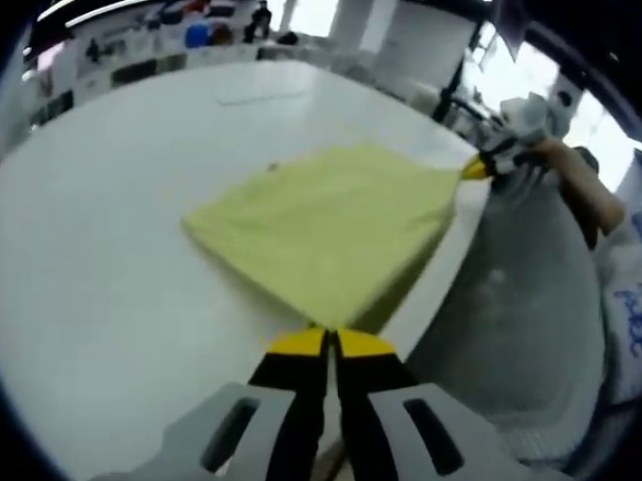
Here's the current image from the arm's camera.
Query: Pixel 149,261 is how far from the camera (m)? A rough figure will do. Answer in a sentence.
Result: Relative to the camera, pixel 149,261 sits at a depth of 0.18 meters.
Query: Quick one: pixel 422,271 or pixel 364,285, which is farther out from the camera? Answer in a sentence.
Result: Depth comparison of pixel 364,285 and pixel 422,271: the farther is pixel 422,271.
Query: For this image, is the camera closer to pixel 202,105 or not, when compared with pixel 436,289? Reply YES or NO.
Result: NO
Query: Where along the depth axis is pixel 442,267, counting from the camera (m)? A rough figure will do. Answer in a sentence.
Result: Pixel 442,267 lies at roughly 0.26 meters from the camera.
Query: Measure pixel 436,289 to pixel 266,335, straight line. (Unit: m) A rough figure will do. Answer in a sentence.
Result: The distance separating pixel 436,289 and pixel 266,335 is roughly 0.19 meters.
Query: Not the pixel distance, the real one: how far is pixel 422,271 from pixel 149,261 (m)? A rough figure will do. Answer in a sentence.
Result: The distance separating pixel 422,271 and pixel 149,261 is roughly 0.29 meters.
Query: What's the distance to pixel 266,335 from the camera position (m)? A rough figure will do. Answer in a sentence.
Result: The estimated depth of pixel 266,335 from the camera is 0.17 meters.
